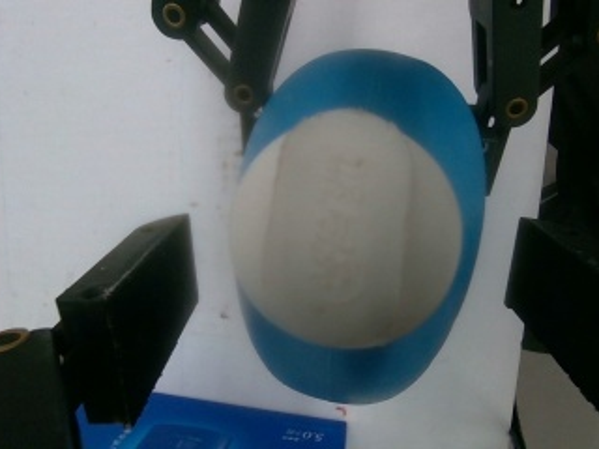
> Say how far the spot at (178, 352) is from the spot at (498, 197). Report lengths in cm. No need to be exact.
Just about 31cm.
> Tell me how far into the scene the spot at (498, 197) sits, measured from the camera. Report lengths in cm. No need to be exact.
That's 32cm.
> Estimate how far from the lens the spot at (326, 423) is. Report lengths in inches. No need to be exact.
That's 14in.
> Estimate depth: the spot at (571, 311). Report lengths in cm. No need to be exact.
8cm or so.
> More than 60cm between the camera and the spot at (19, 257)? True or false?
false
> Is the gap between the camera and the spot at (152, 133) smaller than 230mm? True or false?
false
